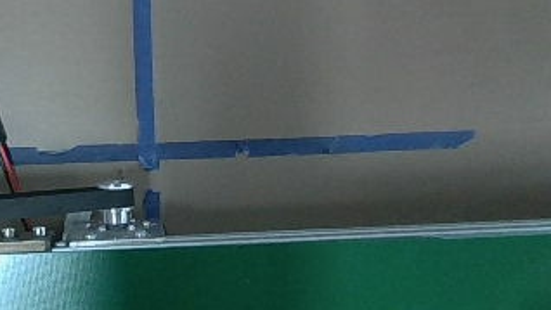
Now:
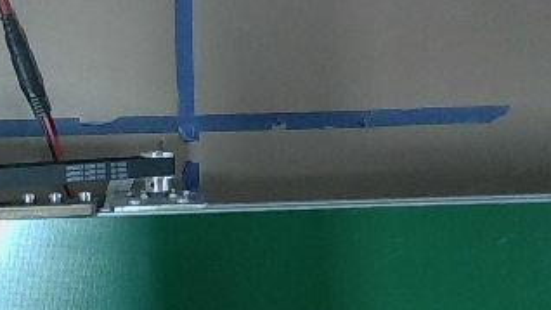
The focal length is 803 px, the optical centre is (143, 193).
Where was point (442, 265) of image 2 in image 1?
[409, 298]
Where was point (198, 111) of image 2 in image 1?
[159, 139]
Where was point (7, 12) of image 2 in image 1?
out of view
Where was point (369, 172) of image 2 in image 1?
[335, 199]
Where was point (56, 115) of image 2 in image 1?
[12, 144]
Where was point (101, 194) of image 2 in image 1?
[58, 228]
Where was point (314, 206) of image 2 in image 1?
[277, 239]
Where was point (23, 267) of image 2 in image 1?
out of view
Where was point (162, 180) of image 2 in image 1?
[120, 212]
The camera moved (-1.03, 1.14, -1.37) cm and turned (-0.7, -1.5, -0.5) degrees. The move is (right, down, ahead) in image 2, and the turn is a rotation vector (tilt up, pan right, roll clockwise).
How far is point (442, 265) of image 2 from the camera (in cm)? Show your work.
Match in image 1: (409, 298)
Lens distortion: small
With the camera's turn undone = (409, 298) rotated by (0.7, 1.5, 0.5) degrees = (431, 291)
Disparity in y = 291 − 265 = 26 px
Pixels from centre = 291 − 193 = 98 px
Depth = (focal length × move down − pixels from centre × move ahead) ÷ disparity = (803 × 1.14 − 98 × (-1.37)) ÷ 26 = (915.42 − (-134.26)) ÷ 26 = 1049.68 ÷ 26 = 40.4 cm
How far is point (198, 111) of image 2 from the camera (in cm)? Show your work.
Match in image 1: (159, 139)
Lens distortion: small
With the camera's turn undone = (159, 139) rotated by (0.7, 1.5, 0.5) degrees = (181, 129)
Disparity in y = 129 − 111 = 18 px
Pixels from centre = 129 − 193 = -64 px
Depth = (focal length × move down − pixels from centre × move ahead) ÷ disparity = (803 × 1.14 − (-64) × (-1.37)) ÷ 18 = (915.42 − 87.68) ÷ 18 = 827.74 ÷ 18 = 46.0 cm
